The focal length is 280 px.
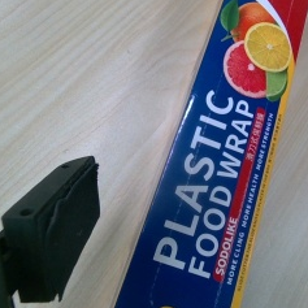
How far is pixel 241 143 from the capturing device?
0.453 feet

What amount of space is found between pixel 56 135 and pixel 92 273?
8.3 cm

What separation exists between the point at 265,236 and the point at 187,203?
8.2 cm

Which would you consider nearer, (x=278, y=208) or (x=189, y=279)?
(x=189, y=279)

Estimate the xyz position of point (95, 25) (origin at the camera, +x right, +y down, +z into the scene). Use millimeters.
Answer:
(-39, -87, 194)

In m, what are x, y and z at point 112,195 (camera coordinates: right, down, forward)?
(-0.024, 0.025, 0.171)

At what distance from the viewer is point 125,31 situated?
0.644ft

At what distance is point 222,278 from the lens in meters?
0.123

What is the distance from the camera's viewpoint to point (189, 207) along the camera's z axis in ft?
0.423

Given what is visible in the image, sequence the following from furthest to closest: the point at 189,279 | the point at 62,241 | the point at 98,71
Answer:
1. the point at 98,71
2. the point at 189,279
3. the point at 62,241

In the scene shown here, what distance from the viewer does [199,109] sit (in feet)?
0.460

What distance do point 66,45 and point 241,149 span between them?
0.430ft

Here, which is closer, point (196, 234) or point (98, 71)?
point (196, 234)

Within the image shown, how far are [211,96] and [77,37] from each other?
0.105 metres

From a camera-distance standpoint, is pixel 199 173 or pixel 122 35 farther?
pixel 122 35

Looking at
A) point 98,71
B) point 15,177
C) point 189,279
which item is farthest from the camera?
point 98,71

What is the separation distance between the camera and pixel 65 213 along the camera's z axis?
7.7 centimetres

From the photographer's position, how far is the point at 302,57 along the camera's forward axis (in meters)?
0.213

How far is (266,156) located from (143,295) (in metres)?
0.087

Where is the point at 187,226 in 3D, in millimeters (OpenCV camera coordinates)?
(16, 33, 127)

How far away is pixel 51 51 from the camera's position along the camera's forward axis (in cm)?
18.6

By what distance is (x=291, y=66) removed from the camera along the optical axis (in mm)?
152

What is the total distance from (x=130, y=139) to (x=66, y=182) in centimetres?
10.2
